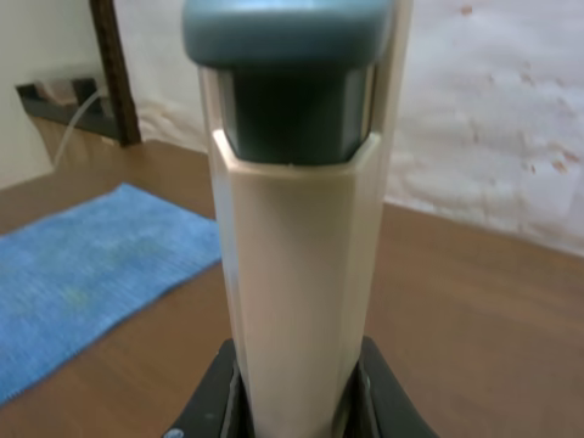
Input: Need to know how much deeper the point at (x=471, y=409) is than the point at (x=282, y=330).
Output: 227 mm
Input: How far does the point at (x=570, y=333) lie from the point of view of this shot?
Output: 341 mm
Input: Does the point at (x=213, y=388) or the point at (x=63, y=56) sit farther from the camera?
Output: The point at (x=63, y=56)
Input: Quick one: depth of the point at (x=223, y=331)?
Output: 375 mm
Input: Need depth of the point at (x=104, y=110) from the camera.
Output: 1185 mm
